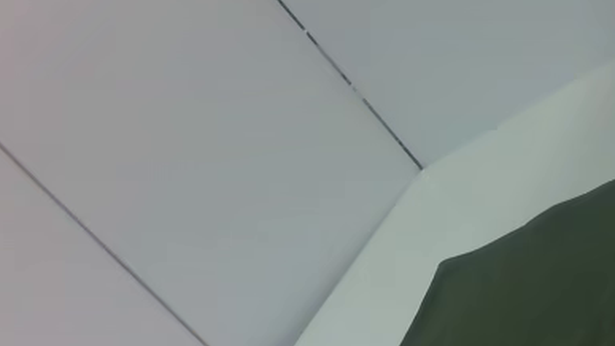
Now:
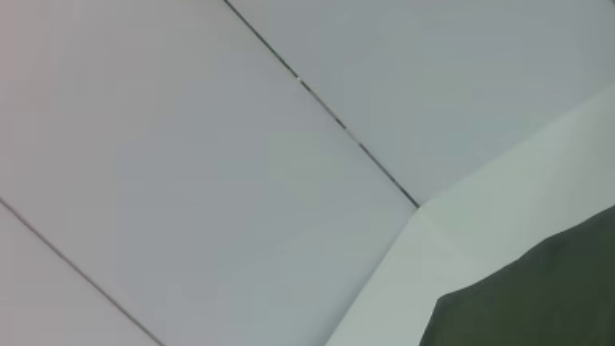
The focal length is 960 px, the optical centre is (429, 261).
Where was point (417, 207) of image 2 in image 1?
[420, 168]
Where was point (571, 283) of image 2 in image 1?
[577, 252]
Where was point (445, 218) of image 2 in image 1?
[449, 181]
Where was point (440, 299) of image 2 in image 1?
[443, 263]
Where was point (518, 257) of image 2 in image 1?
[524, 224]
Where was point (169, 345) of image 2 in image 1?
[165, 298]
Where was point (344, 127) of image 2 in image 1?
[349, 85]
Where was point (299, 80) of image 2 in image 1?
[306, 34]
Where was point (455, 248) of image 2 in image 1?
[458, 212]
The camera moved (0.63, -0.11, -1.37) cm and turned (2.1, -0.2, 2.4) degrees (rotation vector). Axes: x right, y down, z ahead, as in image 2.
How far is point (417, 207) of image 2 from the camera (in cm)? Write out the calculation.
Same point in image 1: (420, 168)
Lens distortion: small
Corrected for the turn = (420, 168) rotated by (-2.1, 0.2, -2.4) degrees = (420, 204)
Shift in x = 420 - 417 = 3 px, too small to triangulate
Depth: about 129.3 cm
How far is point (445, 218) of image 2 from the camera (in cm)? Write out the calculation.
Same point in image 1: (449, 181)
Lens distortion: small
Corrected for the turn = (449, 181) rotated by (-2.1, 0.2, -2.4) degrees = (450, 215)
Shift in x = 450 - 445 = 5 px, too small to triangulate
Depth: about 116.2 cm
